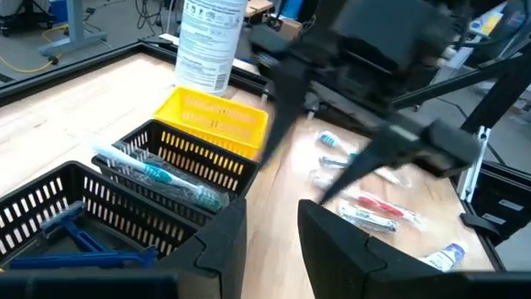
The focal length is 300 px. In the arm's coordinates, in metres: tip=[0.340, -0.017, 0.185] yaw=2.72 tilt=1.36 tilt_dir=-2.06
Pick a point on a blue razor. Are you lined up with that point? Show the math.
Blue razor: pixel (89, 242)
Spot straight below the gripper: below the image
Offset right in the image ≈ -0.111 m
Offset up in the image ≈ 0.111 m
Image right, in the arm's axes = (cos(yaw), sin(yaw)) = (cos(2.72), sin(2.72)) = (-0.912, 0.409)
Image up, in the arm's axes = (-sin(yaw), cos(yaw)) = (-0.409, -0.912)
Move = offset right × image right + offset up × image up = -0.111 × (-0.912, 0.409) + 0.111 × (-0.409, -0.912) = (0.056, -0.147) m
Target = tip + move = (0.340, -0.017) + (0.056, -0.147) = (0.396, -0.164) m
Length of the move = √(0.056² + (-0.147)²) = 0.157 m
Lined up (within 0.02 m)? 0.157 ≥ 0.02, so no
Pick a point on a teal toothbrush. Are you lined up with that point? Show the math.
Teal toothbrush: pixel (158, 174)
Spot straight below the gripper: below the image
Offset right in the image ≈ -0.069 m
Offset up in the image ≈ 0.182 m
Image right, in the arm's axes = (cos(yaw), sin(yaw)) = (cos(2.72), sin(2.72)) = (-0.912, 0.409)
Image up, in the arm's axes = (-sin(yaw), cos(yaw)) = (-0.409, -0.912)
Move = offset right × image right + offset up × image up = -0.069 × (-0.912, 0.409) + 0.182 × (-0.409, -0.912) = (-0.012, -0.194) m
Target = tip + move = (0.340, -0.017) + (-0.012, -0.194) = (0.328, -0.211) m
Length of the move = √((-0.012)² + (-0.194)²) = 0.194 m
Lined up (within 0.02 m)? 0.194 ≥ 0.02, so no
